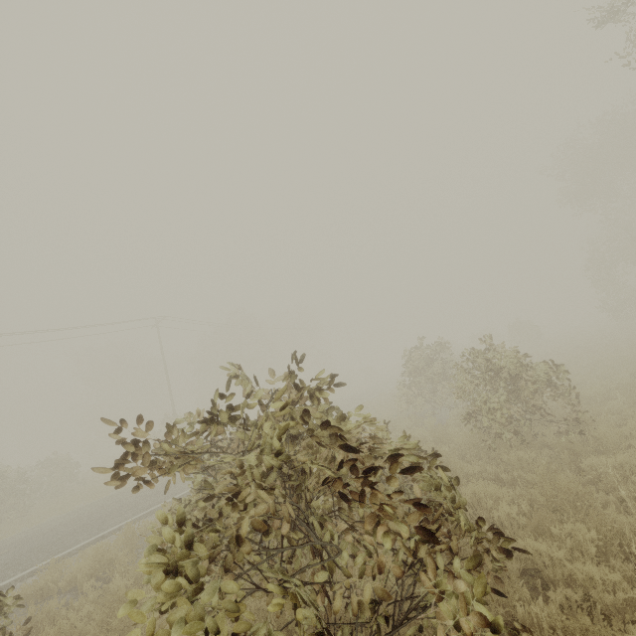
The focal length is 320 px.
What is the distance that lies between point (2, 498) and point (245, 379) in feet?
75.6

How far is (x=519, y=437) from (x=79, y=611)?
10468 mm

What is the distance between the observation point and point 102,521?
1177 cm

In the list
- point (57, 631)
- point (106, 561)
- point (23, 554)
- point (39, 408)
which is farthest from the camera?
point (39, 408)

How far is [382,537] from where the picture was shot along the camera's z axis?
7.79ft

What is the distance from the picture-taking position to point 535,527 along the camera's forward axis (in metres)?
4.76

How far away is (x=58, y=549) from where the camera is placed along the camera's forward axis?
1007 cm

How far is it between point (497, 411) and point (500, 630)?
6.74 meters

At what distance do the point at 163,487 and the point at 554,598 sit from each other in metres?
15.4

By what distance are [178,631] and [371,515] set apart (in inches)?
59.1

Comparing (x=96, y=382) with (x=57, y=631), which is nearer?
(x=57, y=631)

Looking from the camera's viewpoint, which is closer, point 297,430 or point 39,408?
point 297,430

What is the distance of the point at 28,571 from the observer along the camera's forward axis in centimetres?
895

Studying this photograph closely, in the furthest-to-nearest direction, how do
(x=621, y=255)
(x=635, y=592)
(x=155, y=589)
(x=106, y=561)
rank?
(x=621, y=255), (x=106, y=561), (x=635, y=592), (x=155, y=589)

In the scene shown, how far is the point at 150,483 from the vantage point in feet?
10.3

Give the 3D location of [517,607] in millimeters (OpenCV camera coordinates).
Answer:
(2237, 3252, 3570)

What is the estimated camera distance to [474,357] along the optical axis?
930cm

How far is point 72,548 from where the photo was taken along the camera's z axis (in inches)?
391

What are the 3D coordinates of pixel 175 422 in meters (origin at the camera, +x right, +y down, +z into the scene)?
(-1.67, 1.23, 3.72)

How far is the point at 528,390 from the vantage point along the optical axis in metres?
8.15

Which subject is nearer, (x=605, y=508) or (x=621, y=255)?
(x=605, y=508)
